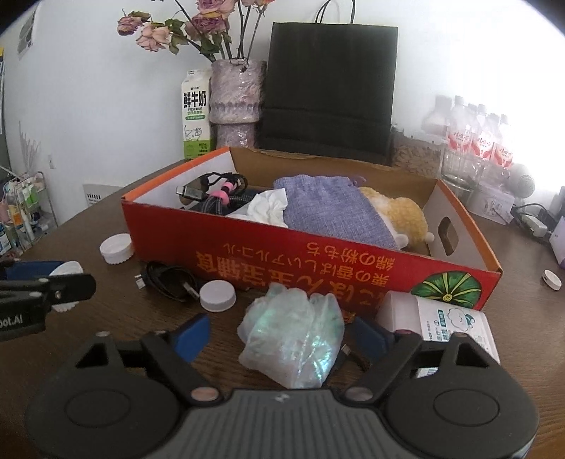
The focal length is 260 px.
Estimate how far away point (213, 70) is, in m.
0.456
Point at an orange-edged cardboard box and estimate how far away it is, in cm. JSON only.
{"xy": [458, 270], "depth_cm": 14.8}
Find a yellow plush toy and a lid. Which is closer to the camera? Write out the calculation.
Yellow plush toy: pixel (406, 219), depth: about 25.9 cm
Lid: pixel (216, 293), depth: about 20.6 cm
Depths: 20.6 < 25.9
Closer: lid
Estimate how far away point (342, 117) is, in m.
0.443
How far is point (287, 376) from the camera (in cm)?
12.9
